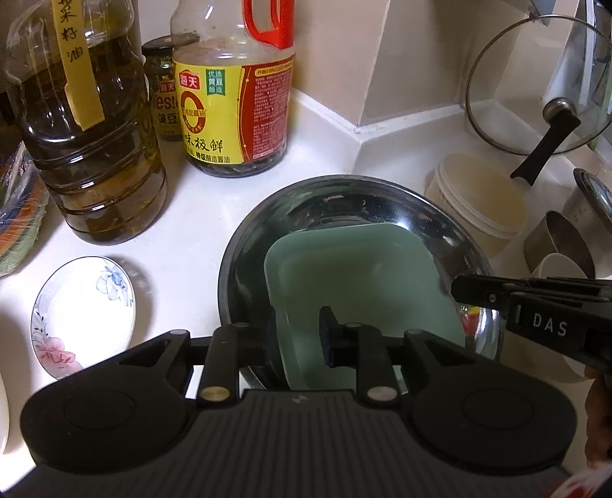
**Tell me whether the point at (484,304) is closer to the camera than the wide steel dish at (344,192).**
yes

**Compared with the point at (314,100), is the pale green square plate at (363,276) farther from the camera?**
no

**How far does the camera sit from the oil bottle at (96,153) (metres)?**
approx. 0.155 metres

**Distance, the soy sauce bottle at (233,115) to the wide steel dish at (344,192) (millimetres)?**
approx. 117 millimetres

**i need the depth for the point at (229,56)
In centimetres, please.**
approx. 18.3 centimetres

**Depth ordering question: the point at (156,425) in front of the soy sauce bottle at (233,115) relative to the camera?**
yes

